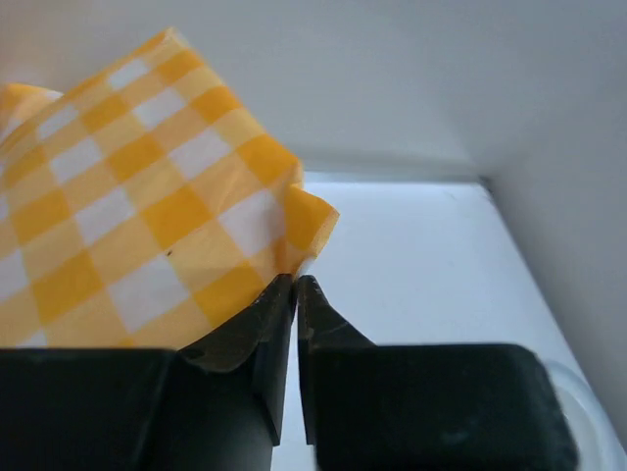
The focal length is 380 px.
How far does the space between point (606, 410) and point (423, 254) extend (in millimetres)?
378

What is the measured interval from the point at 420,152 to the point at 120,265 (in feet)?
1.659

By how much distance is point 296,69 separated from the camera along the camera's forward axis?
354mm

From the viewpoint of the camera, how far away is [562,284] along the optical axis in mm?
627

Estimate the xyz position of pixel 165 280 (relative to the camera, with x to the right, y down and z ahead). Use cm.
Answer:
(-6.6, 1.7, 16.7)

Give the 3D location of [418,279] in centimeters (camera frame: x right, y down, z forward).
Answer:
(13.7, 5.1, 51.3)

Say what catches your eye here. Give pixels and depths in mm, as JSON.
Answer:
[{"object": "cloth", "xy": [147, 216], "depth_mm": 180}]

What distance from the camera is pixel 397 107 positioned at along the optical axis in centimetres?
46.1

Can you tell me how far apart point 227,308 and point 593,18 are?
0.513 meters

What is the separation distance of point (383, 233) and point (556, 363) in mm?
330

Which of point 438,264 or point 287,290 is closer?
point 287,290

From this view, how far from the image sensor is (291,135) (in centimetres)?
44.6

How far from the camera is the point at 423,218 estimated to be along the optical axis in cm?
57.6

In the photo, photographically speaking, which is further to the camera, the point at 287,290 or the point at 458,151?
the point at 458,151

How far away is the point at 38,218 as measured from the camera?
188mm

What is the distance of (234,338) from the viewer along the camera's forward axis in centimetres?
8.5

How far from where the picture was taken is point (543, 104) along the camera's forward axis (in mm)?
570

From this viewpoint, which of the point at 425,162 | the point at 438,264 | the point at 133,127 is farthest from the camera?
the point at 425,162
